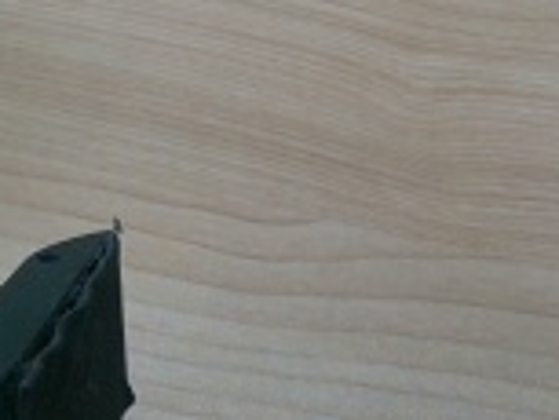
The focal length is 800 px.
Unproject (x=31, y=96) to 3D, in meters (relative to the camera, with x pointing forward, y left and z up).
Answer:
(0.210, 0.065, 0.030)

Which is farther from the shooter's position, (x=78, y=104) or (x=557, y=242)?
(x=78, y=104)

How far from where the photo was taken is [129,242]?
179 millimetres

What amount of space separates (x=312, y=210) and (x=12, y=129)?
8.0cm

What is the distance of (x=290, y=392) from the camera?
6.13 inches

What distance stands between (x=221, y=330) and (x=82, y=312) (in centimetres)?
8.3

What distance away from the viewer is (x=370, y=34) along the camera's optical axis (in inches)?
8.65

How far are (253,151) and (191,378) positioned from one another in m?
0.061

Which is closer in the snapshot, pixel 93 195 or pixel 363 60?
pixel 93 195

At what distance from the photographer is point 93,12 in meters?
0.230

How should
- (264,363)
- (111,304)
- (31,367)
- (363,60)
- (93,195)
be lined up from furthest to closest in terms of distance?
(363,60) → (93,195) → (264,363) → (111,304) → (31,367)

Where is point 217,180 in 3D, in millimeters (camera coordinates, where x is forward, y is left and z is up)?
(189, 15, 7)

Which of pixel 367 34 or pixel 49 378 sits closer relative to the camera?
pixel 49 378

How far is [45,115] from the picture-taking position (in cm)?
20.5

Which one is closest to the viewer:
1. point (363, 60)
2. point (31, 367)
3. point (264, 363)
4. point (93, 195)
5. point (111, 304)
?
point (31, 367)

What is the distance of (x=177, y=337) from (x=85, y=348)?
0.080 m

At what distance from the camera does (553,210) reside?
0.593ft

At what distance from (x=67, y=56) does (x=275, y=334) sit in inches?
4.09

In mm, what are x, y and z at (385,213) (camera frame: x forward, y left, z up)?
(182, -24, -1)

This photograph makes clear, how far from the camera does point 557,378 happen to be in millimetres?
155

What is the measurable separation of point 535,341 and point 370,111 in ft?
0.237

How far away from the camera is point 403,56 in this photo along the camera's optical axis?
0.701 ft

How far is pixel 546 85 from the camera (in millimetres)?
205
